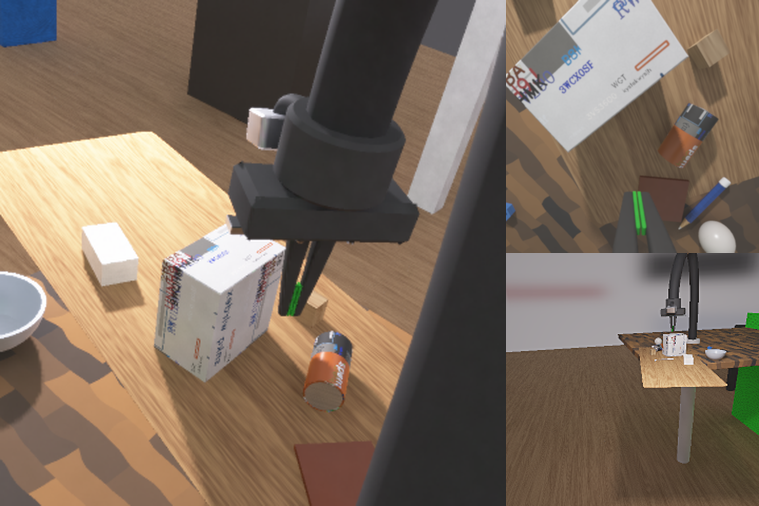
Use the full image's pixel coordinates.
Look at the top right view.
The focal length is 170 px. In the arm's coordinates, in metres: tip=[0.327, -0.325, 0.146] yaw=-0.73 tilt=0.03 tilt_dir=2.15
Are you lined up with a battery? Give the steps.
Battery: pixel (687, 135)
Going straight down, the gripper lands at: (632, 143)
Error right in the picture ≈ 0.051 m
Error up in the picture ≈ 0.022 m
Picture right, in the arm's axes = (cos(yaw), sin(yaw)) = (cos(-0.73), sin(-0.73)) = (0.745, -0.667)
Picture up, in the arm's axes = (-sin(yaw), cos(yaw)) = (0.667, 0.745)
Move = error right · picture right + error up · picture up = 0.051 · (0.745, -0.667) + 0.022 · (0.667, 0.745) = (0.053, -0.018) m
Target = tip + move = (0.327, -0.325) + (0.053, -0.018) = (0.380, -0.343) m
Length of the move = √(0.053² + (-0.018)²) = 0.056 m
Lined up (within 0.02 m)? 0.056 ≥ 0.02, so no
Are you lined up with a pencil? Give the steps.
Pencil: pixel (706, 202)
Going straight down, the gripper lands at: (632, 143)
Error right in the picture ≈ 0.092 m
Error up in the picture ≈ -0.072 m
Picture right, in the arm's axes = (cos(yaw), sin(yaw)) = (cos(-0.73), sin(-0.73)) = (0.745, -0.667)
Picture up, in the arm's axes = (-sin(yaw), cos(yaw)) = (0.667, 0.745)
Move = error right · picture right + error up · picture up = 0.092 · (0.745, -0.667) + (-0.072) · (0.667, 0.745) = (0.021, -0.115) m
Target = tip + move = (0.327, -0.325) + (0.021, -0.115) = (0.348, -0.440) m
Length of the move = √(0.021² + (-0.115)²) = 0.117 m
Lined up (within 0.02 m)? 0.117 ≥ 0.02, so no
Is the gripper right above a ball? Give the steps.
Ball: pixel (716, 238)
Going straight down, the gripper lands at: (632, 143)
Error right in the picture ≈ 0.098 m
Error up in the picture ≈ -0.102 m
Picture right, in the arm's axes = (cos(yaw), sin(yaw)) = (cos(-0.73), sin(-0.73)) = (0.745, -0.667)
Picture up, in the arm's axes = (-sin(yaw), cos(yaw)) = (0.667, 0.745)
Move = error right · picture right + error up · picture up = 0.098 · (0.745, -0.667) + (-0.102) · (0.667, 0.745) = (0.005, -0.141) m
Target = tip + move = (0.327, -0.325) + (0.005, -0.141) = (0.332, -0.466) m
Length of the move = √(0.005² + (-0.141)²) = 0.141 m
Lined up (within 0.02 m)? 0.141 ≥ 0.02, so no
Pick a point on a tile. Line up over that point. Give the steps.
Tile: pixel (666, 195)
Going straight down, the gripper lands at: (632, 143)
Error right in the picture ≈ 0.044 m
Error up in the picture ≈ -0.068 m
Picture right, in the arm's axes = (cos(yaw), sin(yaw)) = (cos(-0.73), sin(-0.73)) = (0.745, -0.667)
Picture up, in the arm's axes = (-sin(yaw), cos(yaw)) = (0.667, 0.745)
Move = error right · picture right + error up · picture up = 0.044 · (0.745, -0.667) + (-0.068) · (0.667, 0.745) = (-0.013, -0.080) m
Target = tip + move = (0.327, -0.325) + (-0.013, -0.080) = (0.314, -0.405) m
Length of the move = √((-0.013)² + (-0.080)²) = 0.081 m
Lined up before moving (within 0.02 m)? 0.081 ≥ 0.02, so no
